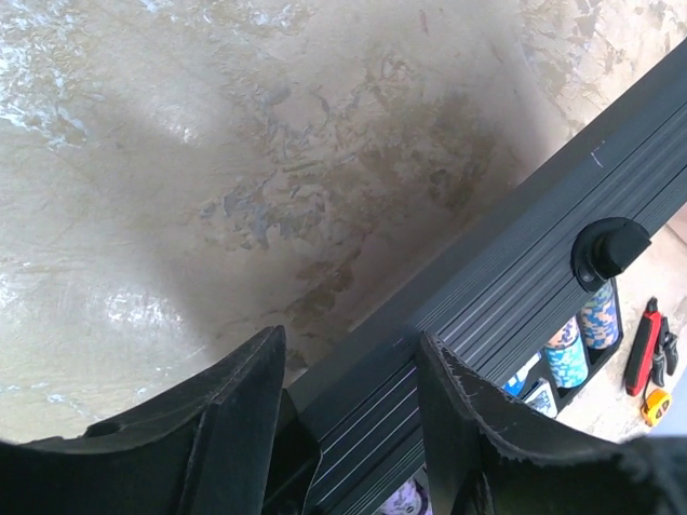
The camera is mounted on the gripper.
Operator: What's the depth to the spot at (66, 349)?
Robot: The camera is 10.7 in from the spot at (66, 349).
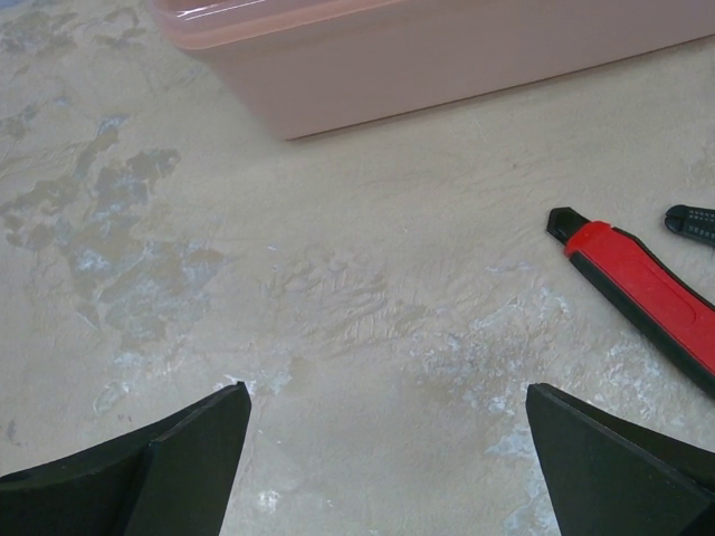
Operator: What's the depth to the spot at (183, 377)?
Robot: The camera is 11.3 in from the spot at (183, 377).
